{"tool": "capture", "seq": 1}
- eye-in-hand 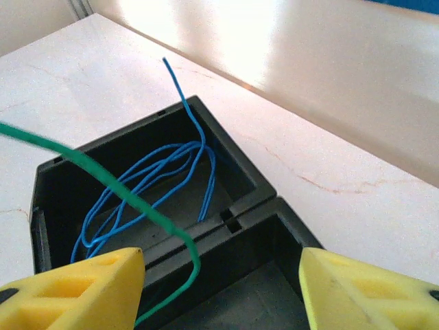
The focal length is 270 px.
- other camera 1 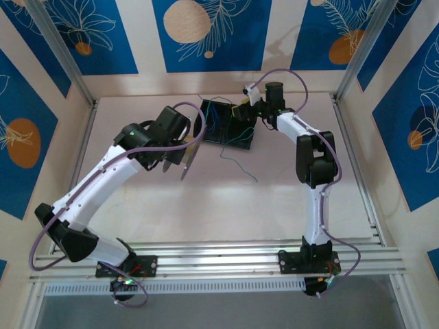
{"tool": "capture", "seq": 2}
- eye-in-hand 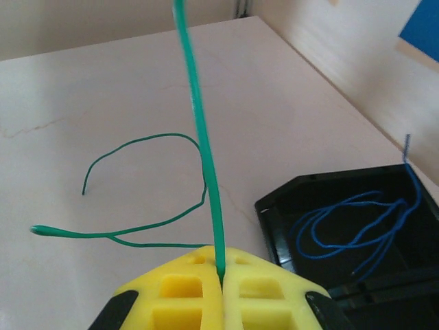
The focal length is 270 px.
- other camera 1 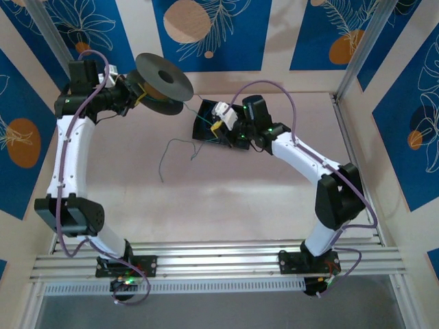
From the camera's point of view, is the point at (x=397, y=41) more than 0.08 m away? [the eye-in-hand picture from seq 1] Yep
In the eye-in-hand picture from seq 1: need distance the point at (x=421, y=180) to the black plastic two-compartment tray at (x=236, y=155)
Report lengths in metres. Around 0.180 m
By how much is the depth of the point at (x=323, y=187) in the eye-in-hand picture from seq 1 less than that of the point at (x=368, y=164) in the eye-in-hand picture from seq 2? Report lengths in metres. 0.158 m
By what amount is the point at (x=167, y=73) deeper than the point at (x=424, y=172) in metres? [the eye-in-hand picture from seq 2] Around 0.092 m
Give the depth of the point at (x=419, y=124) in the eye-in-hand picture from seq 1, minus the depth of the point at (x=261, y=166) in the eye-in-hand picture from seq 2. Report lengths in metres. -0.170 m
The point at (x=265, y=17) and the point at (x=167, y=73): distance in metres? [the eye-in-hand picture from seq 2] Around 0.309 m
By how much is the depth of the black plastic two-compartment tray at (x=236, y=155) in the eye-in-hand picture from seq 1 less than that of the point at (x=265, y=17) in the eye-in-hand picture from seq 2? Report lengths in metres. 0.453 m
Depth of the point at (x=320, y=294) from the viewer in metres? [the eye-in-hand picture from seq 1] Around 0.076 m
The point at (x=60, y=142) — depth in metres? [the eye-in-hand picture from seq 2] Around 0.394 m
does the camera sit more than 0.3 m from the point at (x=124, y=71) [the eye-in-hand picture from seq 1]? Yep
